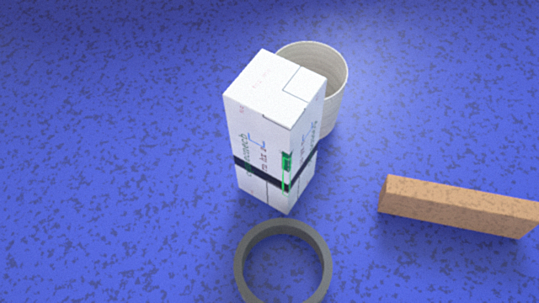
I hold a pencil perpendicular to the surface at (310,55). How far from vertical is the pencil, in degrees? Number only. 88
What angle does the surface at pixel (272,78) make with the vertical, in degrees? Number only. 90
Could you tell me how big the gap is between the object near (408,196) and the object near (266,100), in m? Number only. 0.071
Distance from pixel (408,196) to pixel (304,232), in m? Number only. 0.103
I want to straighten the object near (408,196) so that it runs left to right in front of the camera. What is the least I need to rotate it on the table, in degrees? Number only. 13
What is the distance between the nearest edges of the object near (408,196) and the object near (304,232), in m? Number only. 0.070
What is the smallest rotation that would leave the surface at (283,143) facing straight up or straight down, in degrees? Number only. 90
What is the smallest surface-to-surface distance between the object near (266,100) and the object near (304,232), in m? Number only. 0.013
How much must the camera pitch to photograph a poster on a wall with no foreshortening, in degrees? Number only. 59
